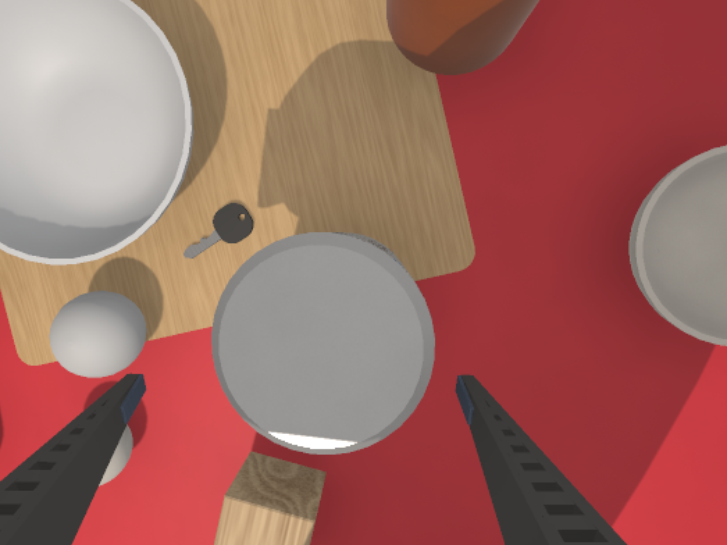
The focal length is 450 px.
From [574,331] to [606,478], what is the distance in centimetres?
8.3

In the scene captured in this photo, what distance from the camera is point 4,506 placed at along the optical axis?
0.095 meters

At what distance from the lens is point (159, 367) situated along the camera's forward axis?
26.0 centimetres

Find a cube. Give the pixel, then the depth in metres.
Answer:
[266, 526], 0.218 metres

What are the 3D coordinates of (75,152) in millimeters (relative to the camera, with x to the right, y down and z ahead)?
(-166, -70, 246)

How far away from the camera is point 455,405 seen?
256 millimetres

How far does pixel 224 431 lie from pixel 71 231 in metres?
0.143

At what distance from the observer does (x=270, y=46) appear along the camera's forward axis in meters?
0.242

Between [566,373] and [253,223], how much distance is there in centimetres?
19.1

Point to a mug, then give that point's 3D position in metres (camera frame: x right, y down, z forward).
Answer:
(466, 2), at (0.038, -0.100, 0.165)

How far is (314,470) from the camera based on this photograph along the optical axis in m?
0.260

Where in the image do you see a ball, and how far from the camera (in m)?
(97, 334), 0.215 m

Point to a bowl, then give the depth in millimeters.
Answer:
(59, 120), 245 millimeters

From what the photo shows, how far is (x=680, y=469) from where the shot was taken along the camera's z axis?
0.836 feet

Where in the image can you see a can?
[323,342]

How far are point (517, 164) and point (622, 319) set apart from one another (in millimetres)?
99

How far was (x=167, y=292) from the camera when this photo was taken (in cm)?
25.6

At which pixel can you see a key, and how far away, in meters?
(224, 228), 0.248 meters

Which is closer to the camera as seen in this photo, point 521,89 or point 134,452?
point 521,89

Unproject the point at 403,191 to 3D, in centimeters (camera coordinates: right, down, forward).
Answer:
(2.1, -4.5, 24.6)

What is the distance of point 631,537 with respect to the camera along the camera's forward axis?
0.259 metres
